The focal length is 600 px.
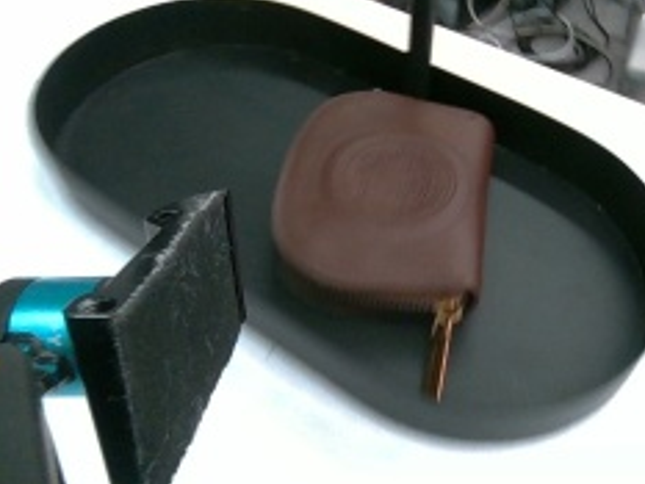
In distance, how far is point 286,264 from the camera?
0.225m

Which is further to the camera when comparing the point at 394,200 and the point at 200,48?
the point at 200,48

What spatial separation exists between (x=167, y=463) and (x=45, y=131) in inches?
9.34

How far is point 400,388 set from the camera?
0.186 meters

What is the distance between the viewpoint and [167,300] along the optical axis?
8.7cm

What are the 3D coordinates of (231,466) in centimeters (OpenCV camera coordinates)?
(-2.9, 7.4, 20.2)

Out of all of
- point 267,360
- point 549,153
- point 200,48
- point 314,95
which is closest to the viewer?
point 267,360

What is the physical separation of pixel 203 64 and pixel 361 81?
0.292 feet

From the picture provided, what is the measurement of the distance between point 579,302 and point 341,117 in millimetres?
129

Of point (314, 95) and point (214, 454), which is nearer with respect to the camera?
point (214, 454)

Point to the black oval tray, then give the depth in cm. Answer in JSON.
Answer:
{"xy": [167, 53], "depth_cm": 34.8}

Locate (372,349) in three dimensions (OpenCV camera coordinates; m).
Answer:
(0.019, 0.041, 0.225)

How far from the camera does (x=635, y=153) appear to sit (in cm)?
31.9

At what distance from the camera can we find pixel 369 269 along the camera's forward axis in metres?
0.218

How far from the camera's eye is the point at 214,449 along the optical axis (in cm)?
20.6

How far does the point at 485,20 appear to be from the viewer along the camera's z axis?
156.9 cm

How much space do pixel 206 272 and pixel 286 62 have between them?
260 millimetres

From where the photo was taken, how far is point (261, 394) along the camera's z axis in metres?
0.218
